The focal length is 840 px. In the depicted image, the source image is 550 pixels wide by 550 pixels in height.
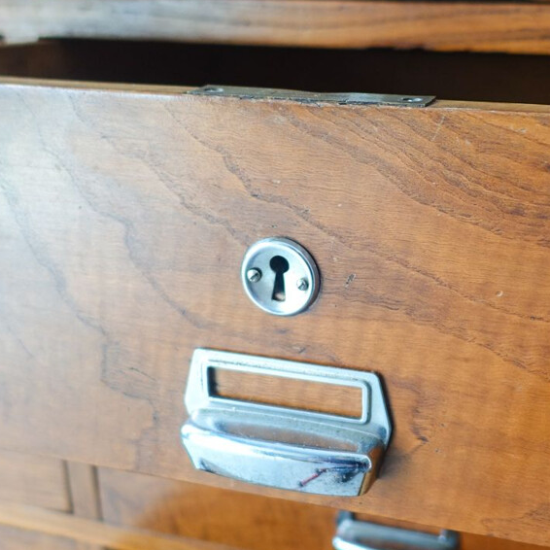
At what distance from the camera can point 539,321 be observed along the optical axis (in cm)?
29

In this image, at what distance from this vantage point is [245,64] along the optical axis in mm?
574

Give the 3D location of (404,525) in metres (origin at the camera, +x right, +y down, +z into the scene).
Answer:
(0.07, 0.13, 0.44)

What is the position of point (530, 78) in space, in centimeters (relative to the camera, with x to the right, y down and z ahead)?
(15, -12, 51)

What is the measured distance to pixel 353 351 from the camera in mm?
324

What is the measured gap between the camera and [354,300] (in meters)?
0.31

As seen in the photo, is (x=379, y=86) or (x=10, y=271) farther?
(x=379, y=86)

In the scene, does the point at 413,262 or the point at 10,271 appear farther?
the point at 10,271

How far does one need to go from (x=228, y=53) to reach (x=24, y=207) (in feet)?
0.88

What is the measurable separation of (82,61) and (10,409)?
24 cm

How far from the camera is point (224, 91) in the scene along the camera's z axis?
317 millimetres

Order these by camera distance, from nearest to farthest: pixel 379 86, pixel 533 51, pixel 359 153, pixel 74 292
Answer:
pixel 359 153 < pixel 74 292 < pixel 533 51 < pixel 379 86

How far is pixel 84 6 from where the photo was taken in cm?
49

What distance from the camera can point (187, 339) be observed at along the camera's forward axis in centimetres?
35

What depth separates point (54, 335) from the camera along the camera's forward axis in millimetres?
369

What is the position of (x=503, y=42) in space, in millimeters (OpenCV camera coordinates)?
(119, -121, 437)

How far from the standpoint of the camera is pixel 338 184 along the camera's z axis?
0.30 metres

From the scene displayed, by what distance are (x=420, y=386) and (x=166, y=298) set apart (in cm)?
11

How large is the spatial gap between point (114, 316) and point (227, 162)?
9cm

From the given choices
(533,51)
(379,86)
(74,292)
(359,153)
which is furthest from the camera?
(379,86)

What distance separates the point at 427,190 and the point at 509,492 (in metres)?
0.13

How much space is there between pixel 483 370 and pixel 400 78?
11.0 inches
